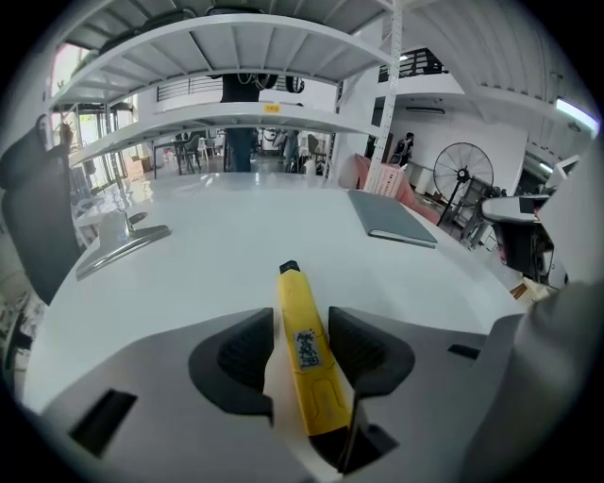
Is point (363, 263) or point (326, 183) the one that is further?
point (326, 183)

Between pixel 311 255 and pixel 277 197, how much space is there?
0.196m

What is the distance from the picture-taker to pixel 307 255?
6.96 inches

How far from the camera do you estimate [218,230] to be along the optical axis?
20.1 cm

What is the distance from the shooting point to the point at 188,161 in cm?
251.4

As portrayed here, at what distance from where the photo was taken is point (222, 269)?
14.6cm

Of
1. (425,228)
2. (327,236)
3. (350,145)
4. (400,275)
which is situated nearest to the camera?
(400,275)

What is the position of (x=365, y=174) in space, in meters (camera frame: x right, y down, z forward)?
(0.542, -0.558, 1.104)

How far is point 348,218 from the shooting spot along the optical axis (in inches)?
10.59

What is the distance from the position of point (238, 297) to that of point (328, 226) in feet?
0.564

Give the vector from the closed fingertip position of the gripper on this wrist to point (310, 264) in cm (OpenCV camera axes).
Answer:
(0.1, -2.4, 5.4)

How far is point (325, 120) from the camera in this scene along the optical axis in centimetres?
52.2

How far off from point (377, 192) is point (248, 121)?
83.9 centimetres

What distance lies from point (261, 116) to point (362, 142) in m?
0.936

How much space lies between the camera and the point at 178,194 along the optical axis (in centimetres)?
63.8

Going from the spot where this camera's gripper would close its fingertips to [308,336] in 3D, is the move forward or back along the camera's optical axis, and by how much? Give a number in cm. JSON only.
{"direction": "back", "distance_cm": 2.8}

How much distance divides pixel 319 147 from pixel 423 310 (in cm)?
386.0

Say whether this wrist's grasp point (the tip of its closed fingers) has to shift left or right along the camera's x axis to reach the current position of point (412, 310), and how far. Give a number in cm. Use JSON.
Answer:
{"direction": "right", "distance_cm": 11.0}

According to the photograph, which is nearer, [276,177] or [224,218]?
[224,218]

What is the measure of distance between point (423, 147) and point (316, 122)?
14.536ft

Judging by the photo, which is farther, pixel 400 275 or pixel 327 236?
pixel 327 236

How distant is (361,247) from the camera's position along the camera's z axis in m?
0.199

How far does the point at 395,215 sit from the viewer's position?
0.917 ft

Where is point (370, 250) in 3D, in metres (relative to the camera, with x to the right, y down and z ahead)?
(0.099, 0.016, 0.196)

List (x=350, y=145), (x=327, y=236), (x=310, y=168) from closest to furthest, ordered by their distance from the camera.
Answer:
(x=327, y=236)
(x=350, y=145)
(x=310, y=168)

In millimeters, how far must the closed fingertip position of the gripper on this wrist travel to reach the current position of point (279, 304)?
31

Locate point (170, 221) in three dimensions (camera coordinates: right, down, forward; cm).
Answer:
(-24.3, -3.4, 20.9)
